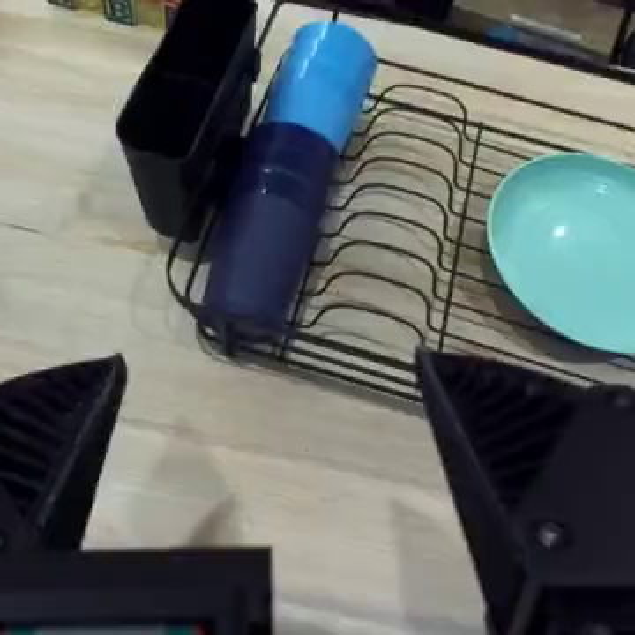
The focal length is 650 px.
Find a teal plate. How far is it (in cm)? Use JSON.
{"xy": [600, 249], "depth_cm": 51.4}
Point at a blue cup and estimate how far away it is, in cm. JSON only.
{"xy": [321, 80], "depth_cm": 47.7}
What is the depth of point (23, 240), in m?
0.504
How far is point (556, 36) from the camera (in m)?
1.746
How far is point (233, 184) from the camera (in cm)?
44.8
